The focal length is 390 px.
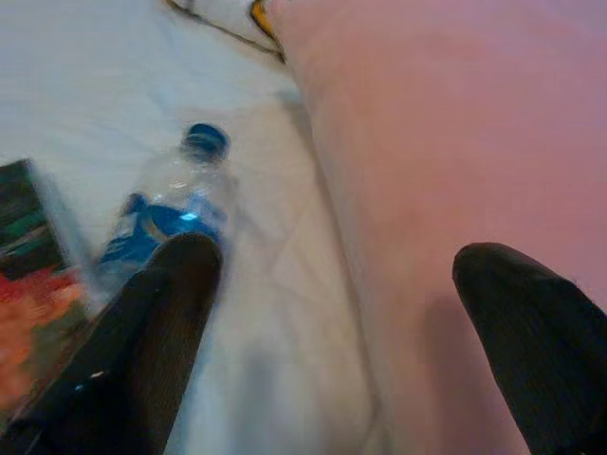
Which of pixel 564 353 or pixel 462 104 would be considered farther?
pixel 462 104

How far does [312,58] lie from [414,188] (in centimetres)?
13.9

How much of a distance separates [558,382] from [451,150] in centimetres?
11.7

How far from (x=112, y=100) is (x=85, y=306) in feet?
0.786

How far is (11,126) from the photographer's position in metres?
0.307

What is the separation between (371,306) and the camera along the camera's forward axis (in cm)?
18.1

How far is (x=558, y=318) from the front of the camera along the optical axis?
66 millimetres

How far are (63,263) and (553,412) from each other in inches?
8.23

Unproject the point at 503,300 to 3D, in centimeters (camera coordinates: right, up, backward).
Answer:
(4.1, -1.5, -8.0)

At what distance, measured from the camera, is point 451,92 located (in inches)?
6.98

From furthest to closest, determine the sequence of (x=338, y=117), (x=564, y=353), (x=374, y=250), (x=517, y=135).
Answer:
(x=338, y=117) > (x=374, y=250) > (x=517, y=135) > (x=564, y=353)

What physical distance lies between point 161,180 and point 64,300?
0.316 ft

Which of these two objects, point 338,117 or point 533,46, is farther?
point 338,117

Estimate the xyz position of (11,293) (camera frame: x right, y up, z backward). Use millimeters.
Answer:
(-142, -30, -184)

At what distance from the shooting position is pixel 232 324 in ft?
0.746

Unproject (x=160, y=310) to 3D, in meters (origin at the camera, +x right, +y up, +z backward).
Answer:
(-0.026, -0.014, -0.068)

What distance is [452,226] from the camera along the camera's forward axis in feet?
0.493

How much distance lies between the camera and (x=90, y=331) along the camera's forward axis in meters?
0.063

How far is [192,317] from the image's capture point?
0.084 meters

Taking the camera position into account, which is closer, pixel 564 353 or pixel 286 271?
pixel 564 353

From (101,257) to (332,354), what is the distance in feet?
0.469

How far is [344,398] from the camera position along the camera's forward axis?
8.42 inches

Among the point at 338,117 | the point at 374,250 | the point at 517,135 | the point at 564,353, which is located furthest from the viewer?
the point at 338,117
